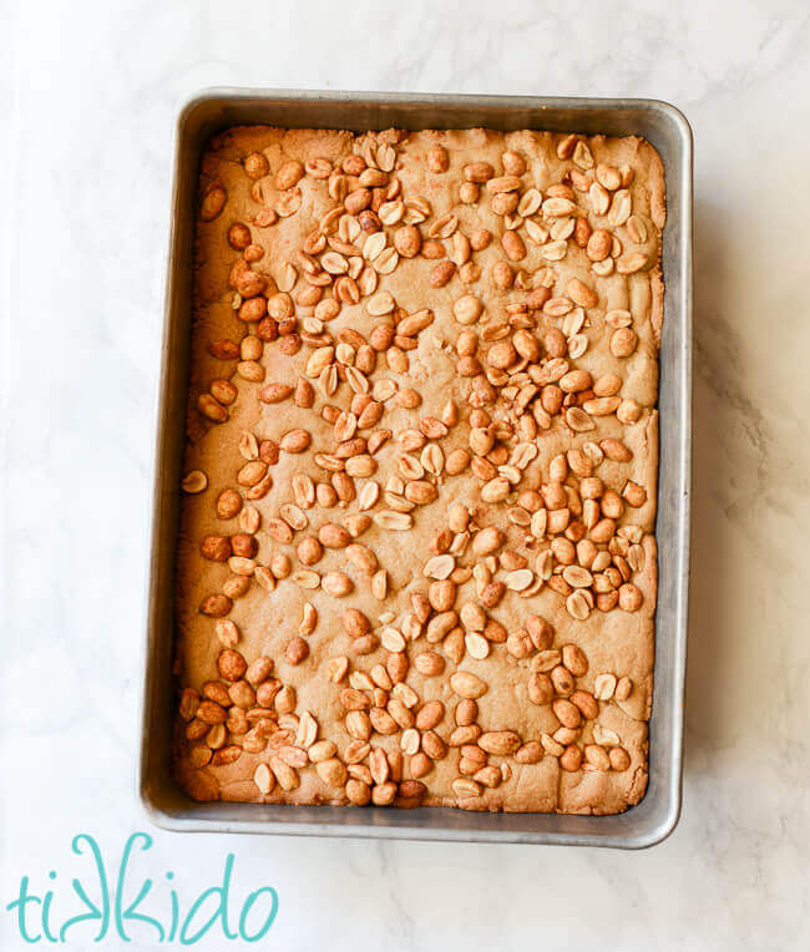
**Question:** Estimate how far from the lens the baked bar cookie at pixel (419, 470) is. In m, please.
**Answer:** Its depth is about 0.69 metres.

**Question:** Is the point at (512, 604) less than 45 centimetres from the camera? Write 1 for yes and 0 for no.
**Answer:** 0

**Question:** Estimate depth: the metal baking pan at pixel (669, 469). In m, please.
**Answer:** Its depth is about 0.68 metres.

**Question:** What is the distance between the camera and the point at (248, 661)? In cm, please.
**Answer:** Looks like 69 centimetres.

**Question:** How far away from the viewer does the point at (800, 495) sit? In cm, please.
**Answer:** 74 centimetres from the camera.

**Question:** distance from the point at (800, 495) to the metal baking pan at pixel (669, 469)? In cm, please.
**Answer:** The distance is about 10 centimetres.

